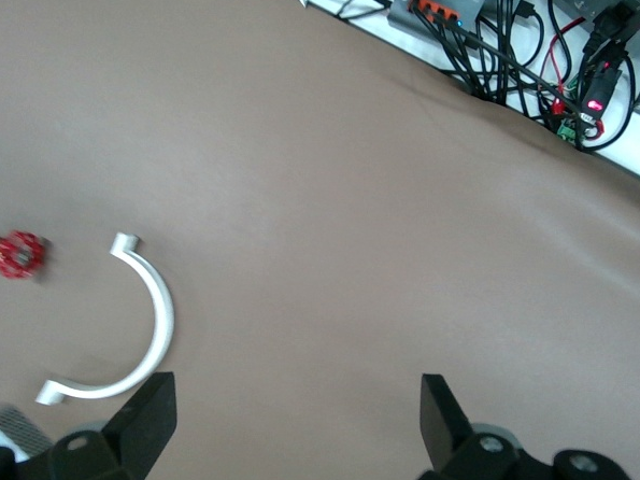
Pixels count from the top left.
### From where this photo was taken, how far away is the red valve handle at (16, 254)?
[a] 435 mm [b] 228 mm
a

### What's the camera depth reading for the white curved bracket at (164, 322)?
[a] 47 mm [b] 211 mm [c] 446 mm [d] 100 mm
c

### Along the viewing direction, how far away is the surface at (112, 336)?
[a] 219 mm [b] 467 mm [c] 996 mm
b

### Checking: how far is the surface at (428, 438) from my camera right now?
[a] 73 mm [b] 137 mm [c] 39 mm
b

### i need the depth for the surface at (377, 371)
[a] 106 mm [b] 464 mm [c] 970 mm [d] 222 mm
b

